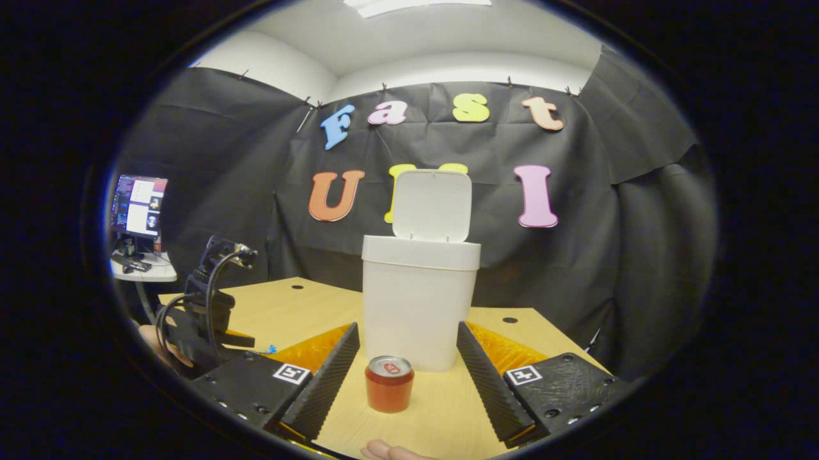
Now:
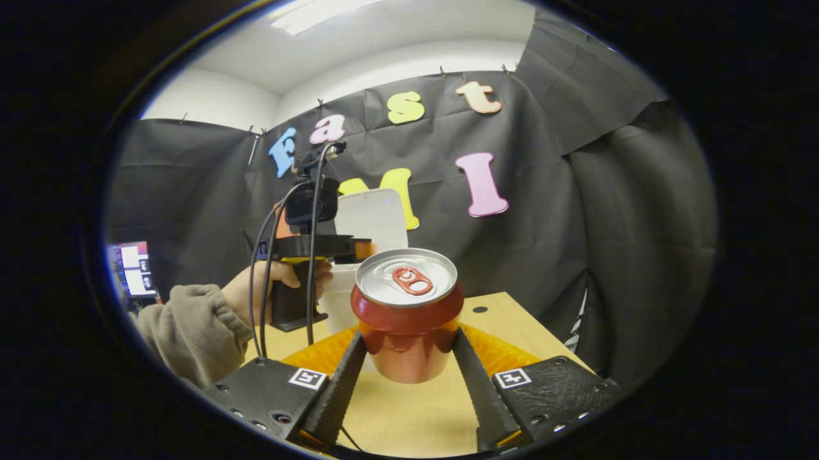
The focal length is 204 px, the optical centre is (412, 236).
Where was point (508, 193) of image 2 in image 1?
[558, 210]
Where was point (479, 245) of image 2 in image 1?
[521, 255]
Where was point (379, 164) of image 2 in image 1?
[436, 155]
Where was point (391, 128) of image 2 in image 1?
[453, 124]
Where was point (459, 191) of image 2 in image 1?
[512, 199]
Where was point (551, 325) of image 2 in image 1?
hidden
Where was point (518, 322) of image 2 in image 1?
[548, 338]
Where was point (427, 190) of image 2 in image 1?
[481, 191]
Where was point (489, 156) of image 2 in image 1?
[546, 170]
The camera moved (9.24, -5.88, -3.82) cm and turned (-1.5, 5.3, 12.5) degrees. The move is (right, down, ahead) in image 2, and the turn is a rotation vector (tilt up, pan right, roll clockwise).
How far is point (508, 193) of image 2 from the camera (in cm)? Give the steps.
In image 1: (558, 210)
Lens distortion: too large to triangulate
Estimated depth ≈ 72.9 cm
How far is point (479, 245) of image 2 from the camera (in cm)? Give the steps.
In image 1: (521, 255)
Lens distortion: too large to triangulate
Estimated depth ≈ 77.2 cm
